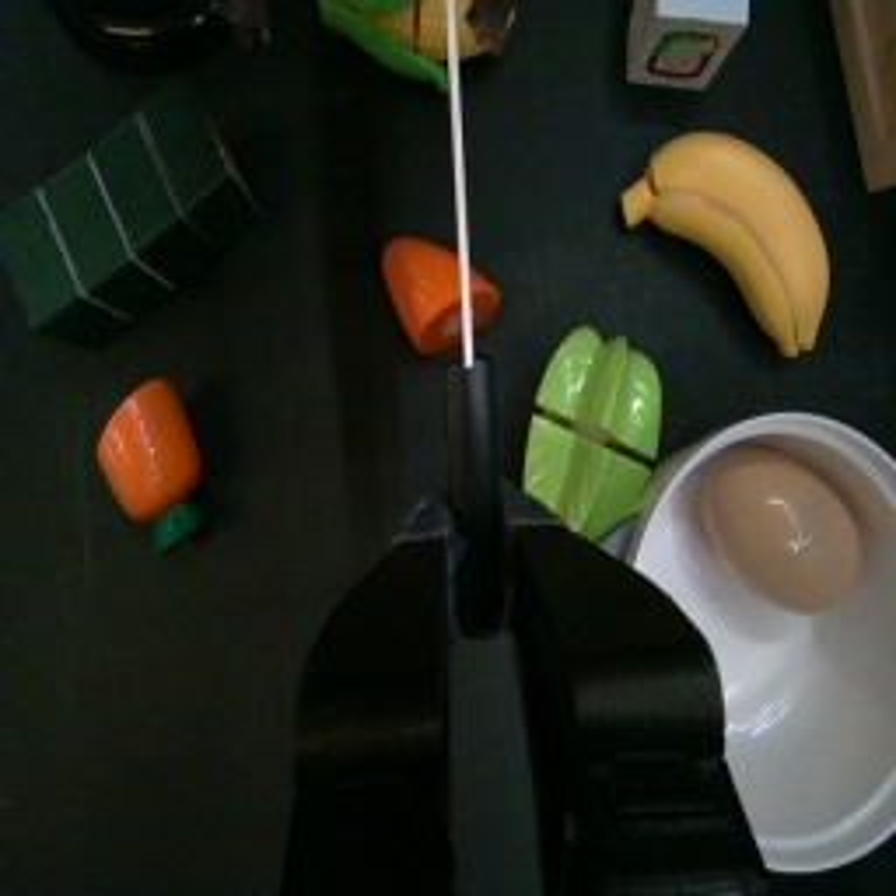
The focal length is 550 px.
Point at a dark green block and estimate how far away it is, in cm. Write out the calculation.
Location: (208, 183)
Edges: (169, 177), (222, 151)
Apparent span = sqrt((222 - 169)^2 + (177 - 151)^2) = 59 px
True span: about 2.1 cm
Depth = focal length * true span / apparent span = 550 * 2.1 / 59 = 19.6 cm
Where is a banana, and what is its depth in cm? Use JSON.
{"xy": [722, 194], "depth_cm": 21.7}
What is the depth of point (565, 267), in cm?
24.1
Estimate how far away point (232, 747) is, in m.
0.232
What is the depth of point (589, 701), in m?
0.072
